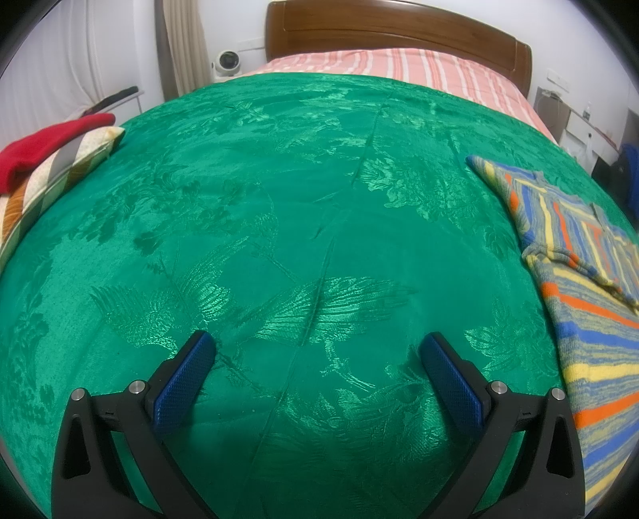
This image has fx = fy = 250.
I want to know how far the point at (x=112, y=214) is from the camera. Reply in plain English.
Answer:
0.170 metres from the camera.
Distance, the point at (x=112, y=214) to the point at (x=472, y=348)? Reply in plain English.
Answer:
~0.291 metres
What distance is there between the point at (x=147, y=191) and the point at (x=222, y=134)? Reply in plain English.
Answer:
0.121 metres or so.
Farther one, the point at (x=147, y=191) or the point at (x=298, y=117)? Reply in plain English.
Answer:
My answer is the point at (x=298, y=117).
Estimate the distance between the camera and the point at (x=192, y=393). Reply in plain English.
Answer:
0.079 metres.
